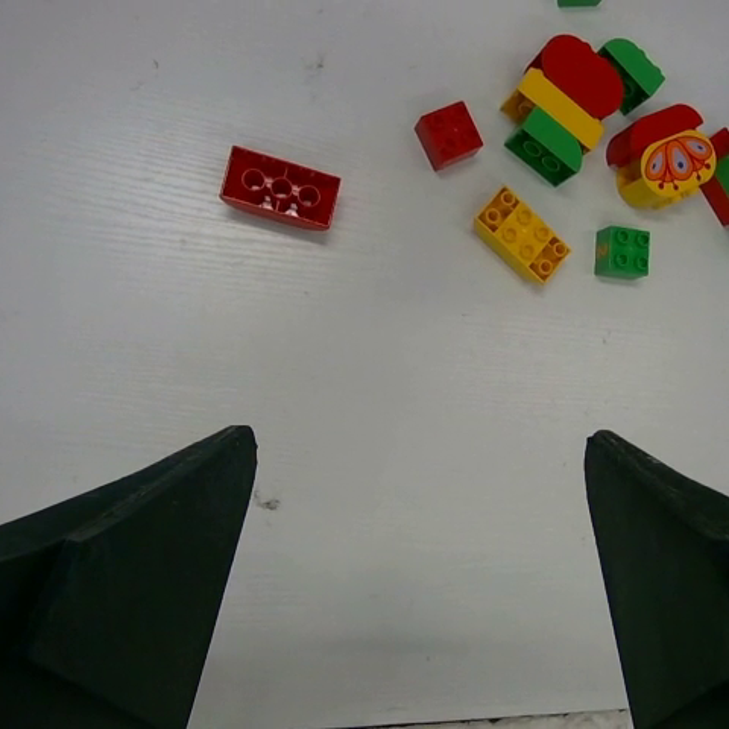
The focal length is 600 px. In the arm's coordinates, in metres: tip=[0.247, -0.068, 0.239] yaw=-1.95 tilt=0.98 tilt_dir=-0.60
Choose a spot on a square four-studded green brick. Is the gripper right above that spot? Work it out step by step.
Square four-studded green brick: at (620, 246)
Going straight down, the gripper lands at: (320, 422)
Offset right in the image ≈ 0.196 m
Offset up in the image ≈ 0.118 m
Image right, in the arm's axes = (cos(yaw), sin(yaw)) = (cos(-1.95), sin(-1.95)) = (-0.370, -0.929)
Image up, in the arm's axes = (-sin(yaw), cos(yaw)) = (0.929, -0.370)
Move = offset right × image right + offset up × image up = 0.196 × (-0.370, -0.929) + 0.118 × (0.929, -0.370) = (0.037, -0.226) m
Target = tip + move = (0.247, -0.068) + (0.037, -0.226) = (0.284, -0.294) m
Distance to move = √(0.037² + (-0.226)²) = 0.229 m
Lined up (within 0.02 m)? 0.229 ≥ 0.02, so no
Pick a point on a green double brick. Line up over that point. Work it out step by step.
Green double brick: at (542, 143)
Going straight down, the gripper lands at: (320, 422)
Offset right in the image ≈ 0.132 m
Offset up in the image ≈ 0.175 m
Image right, in the arm's axes = (cos(yaw), sin(yaw)) = (cos(-1.95), sin(-1.95)) = (-0.370, -0.929)
Image up, in the arm's axes = (-sin(yaw), cos(yaw)) = (0.929, -0.370)
Move = offset right × image right + offset up × image up = 0.132 × (-0.370, -0.929) + 0.175 × (0.929, -0.370) = (0.114, -0.187) m
Target = tip + move = (0.247, -0.068) + (0.114, -0.187) = (0.361, -0.255) m
Distance to move = √(0.114² + (-0.187)²) = 0.219 m
Already lined up (within 0.02 m)? 0.219 ≥ 0.02, so no
